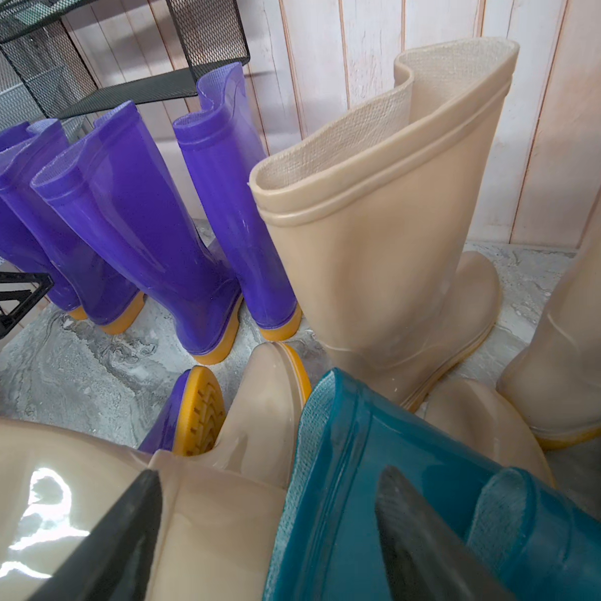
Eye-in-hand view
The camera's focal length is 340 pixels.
[request] If the gripper must move toward the purple boot near 105,184, should it shift left or right in this view?
[reply] Left.
[request] If the gripper is at the image centre, which way, left or right, must it move in the image to reach the purple boot near 105,184?
[reply] Left.
[request] A rangefinder aimed at the purple boot near 105,184 accidentally measured the beige boot near 365,197 instead. Is the resulting reading for the purple boot near 105,184 too high or too low?
[reply] Too low.
